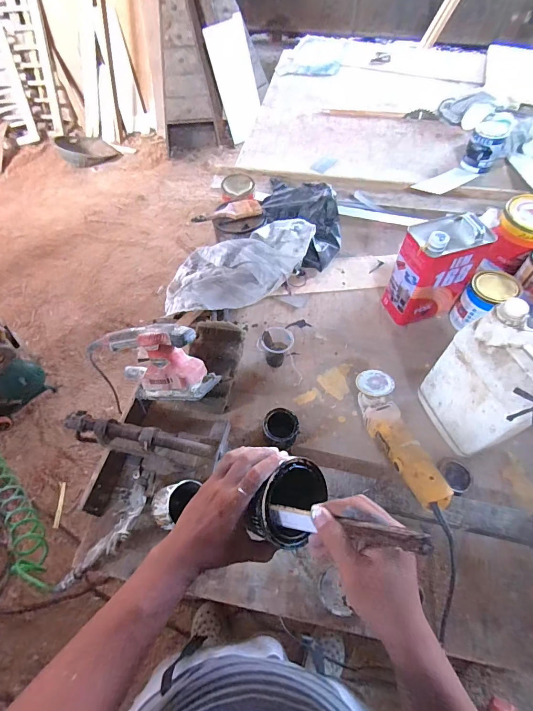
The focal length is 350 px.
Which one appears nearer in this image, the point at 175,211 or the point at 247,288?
the point at 247,288

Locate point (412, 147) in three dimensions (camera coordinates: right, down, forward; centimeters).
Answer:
(54.1, -76.7, 130.9)

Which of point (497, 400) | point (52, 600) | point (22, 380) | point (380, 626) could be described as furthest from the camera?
point (22, 380)

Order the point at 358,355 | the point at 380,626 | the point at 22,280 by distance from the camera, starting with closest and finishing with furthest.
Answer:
the point at 380,626 < the point at 358,355 < the point at 22,280

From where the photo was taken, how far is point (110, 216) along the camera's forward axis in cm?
236.7

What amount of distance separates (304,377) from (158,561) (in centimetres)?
52.8

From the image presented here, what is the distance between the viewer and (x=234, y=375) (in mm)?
804

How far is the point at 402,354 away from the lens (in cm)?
86.9

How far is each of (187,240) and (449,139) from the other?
1.437 metres

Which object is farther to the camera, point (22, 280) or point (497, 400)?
point (22, 280)

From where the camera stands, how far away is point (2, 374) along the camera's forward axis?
143.2 centimetres

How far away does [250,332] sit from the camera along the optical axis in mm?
926

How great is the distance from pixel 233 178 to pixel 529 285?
2.749 feet

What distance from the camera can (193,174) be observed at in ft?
8.065

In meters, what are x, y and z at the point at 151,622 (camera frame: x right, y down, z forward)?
(-0.122, 0.282, 0.374)

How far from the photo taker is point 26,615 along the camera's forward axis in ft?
3.993

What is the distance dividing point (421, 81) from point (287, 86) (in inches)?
22.98

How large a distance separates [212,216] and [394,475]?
0.785 meters

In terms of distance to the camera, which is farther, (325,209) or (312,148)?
(312,148)

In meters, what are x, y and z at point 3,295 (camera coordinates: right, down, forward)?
(-1.483, -0.338, 1.998)

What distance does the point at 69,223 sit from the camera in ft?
7.664

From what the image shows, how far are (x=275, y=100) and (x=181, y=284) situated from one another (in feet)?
3.766

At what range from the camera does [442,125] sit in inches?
54.09
